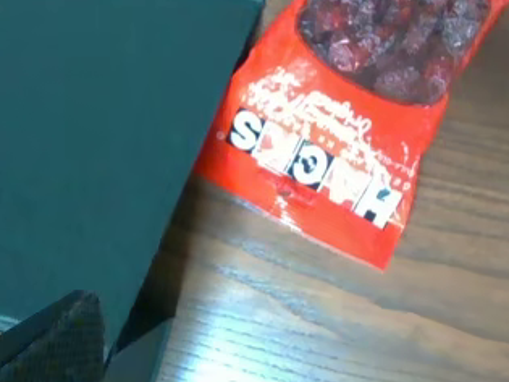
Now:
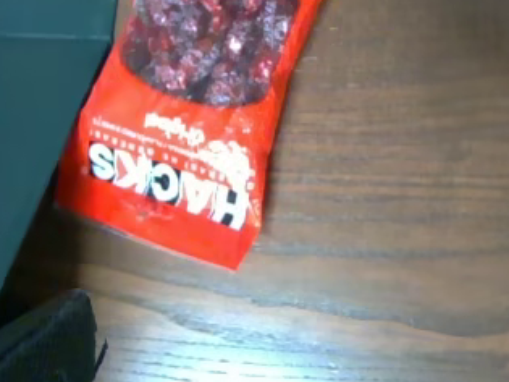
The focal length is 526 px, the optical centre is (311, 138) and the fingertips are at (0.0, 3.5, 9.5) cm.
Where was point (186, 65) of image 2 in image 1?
[363, 49]
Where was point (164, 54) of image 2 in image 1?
[340, 32]
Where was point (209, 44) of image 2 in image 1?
[388, 32]
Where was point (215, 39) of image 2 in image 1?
[395, 29]
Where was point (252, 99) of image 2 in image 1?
[426, 99]
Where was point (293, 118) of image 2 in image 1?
[446, 125]
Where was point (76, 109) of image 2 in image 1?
[231, 71]
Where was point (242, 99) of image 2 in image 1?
[415, 96]
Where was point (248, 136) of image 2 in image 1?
[413, 135]
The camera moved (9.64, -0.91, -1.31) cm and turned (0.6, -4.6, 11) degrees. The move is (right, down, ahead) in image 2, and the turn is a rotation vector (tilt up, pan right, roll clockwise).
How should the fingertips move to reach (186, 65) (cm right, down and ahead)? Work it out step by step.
Match in image 1: (363, 49)
Lens distortion: small
Without the rotation = (363, 49) rotated by (-0.6, 4.6, -11) degrees = (388, 41)
Disparity in x = 388 - 186 = 202 px
Pixels from centre = 388 - 311 = 77 px
Depth = (focal length · move right - pixels from centre · move ahead) / disparity = (526 · 9.64 - 77 · (-1.31)) / 202 = (5070.64 - (-100.87)) / 202 = 5171.51 / 202 = 25.6 cm
Right of the camera = (x - centre x) · depth / focal length = (186 - 311) · 25.6 / 526 = -6.1 cm
Down from the camera = (y - centre y) · depth / focal length = (65 - 138) · 25.6 / 526 = -3.6 cm
From the fingertips = (right, down, depth) - fingertips = (-6.1, -3.6, 25.6) - (0.0, 3.5, 9.5) = (-6.1, -7.1, 16.1) cm
Between the fingers? no
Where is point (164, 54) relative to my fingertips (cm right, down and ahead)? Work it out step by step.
Match in image 1: (340, 32)
Lens distortion: small
Without the rotation = (340, 32) rotated by (-0.6, 4.6, -11) degrees = (362, 29)
Disparity in x = 362 - 164 = 198 px
Pixels from centre = 362 - 311 = 51 px
Depth = (focal length · move right - pixels from centre · move ahead) / disparity = (526 · 9.64 - 51 · (-1.31)) / 198 = (5070.64 - (-66.81)) / 198 = 5137.45 / 198 = 25.9 cm
Right of the camera = (x - centre x) · depth / focal length = (164 - 311) · 25.9 / 526 = -7.2 cm
Down from the camera = (y - centre y) · depth / focal length = (54 - 138) · 25.9 / 526 = -4.1 cm
From the fingertips = (right, down, depth) - fingertips = (-7.2, -4.1, 25.9) - (0.0, 3.5, 9.5) = (-7.2, -7.6, 16.4) cm
Between the fingers? no
